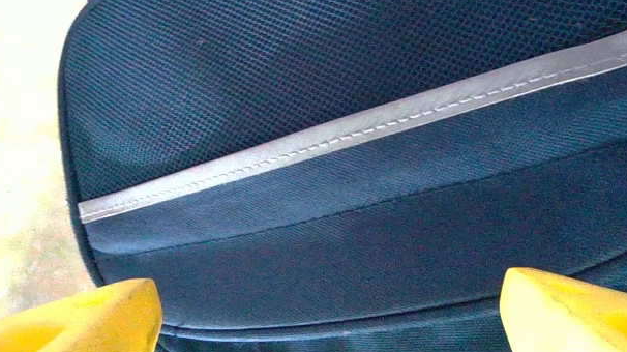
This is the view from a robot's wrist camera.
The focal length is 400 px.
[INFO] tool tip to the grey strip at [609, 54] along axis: 3.4cm.
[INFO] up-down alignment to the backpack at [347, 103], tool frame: Up 2.6cm.
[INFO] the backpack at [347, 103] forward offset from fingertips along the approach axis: 5.7cm.
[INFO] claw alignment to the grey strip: Right 7.4cm, then up 4.8cm.
